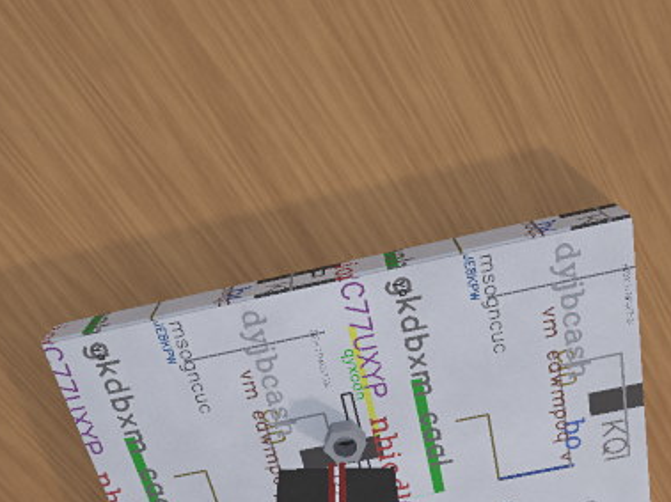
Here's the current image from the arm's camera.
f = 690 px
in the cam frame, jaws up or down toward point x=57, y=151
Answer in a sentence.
In the gripper's camera frame, the direction toward point x=57, y=151 is up.

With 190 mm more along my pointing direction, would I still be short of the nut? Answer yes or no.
no

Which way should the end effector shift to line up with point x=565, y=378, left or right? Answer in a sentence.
Point x=565, y=378 is positioned to the gripper's right.

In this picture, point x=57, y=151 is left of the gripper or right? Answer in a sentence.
Horizontally, point x=57, y=151 is offset from the gripper to the left.

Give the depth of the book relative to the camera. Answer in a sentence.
The distance from the camera to the book is 230 mm.

